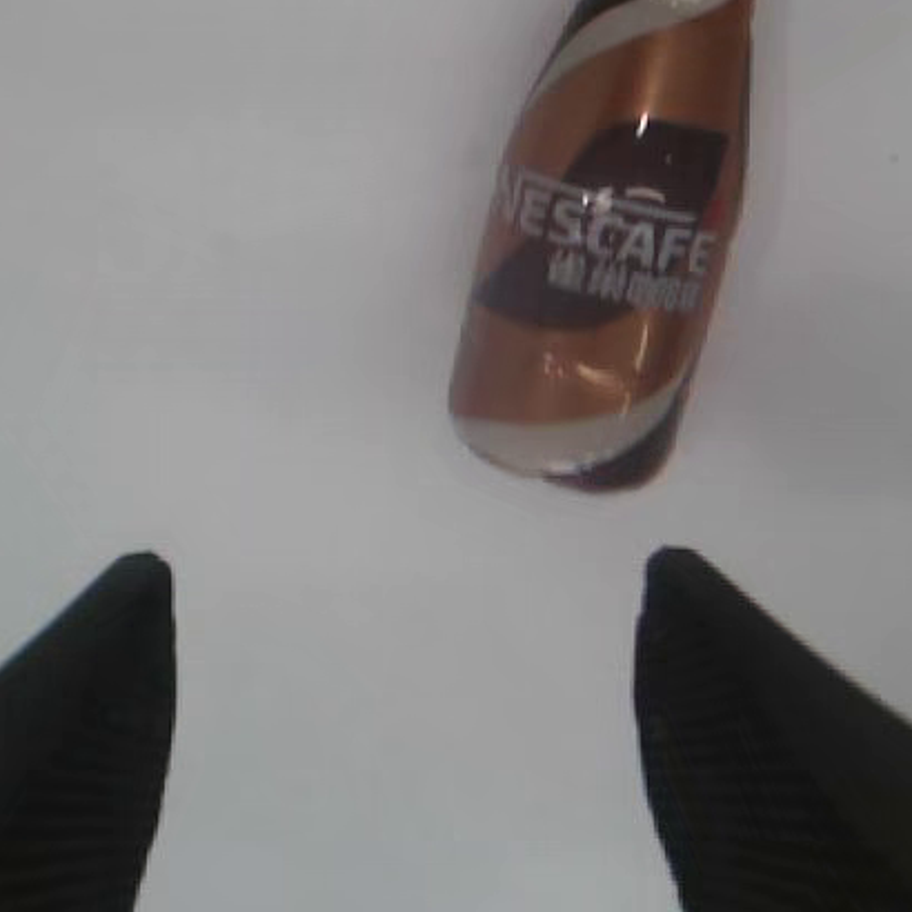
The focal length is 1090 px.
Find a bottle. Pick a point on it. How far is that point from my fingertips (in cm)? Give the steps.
Where the fingertips would meet: at (406, 630), depth ≈ 12.0 cm
Bottle: at (617, 199), depth ≈ 23.9 cm
Forward = object depth - fingertip depth = 23.9 - 12.0 = 11.9 cm
Right of the fingertips ≈ 4.8 cm
Down from the fingertips ≈ -6.3 cm
Total distance = sqrt(forward^2 + right^2 + down^2) = sqrt(11.9^2 + 4.8^2 + (-6.3)^2) = 14.3 cm
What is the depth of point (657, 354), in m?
0.247
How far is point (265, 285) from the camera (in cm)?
33.2
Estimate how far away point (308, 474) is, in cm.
34.3
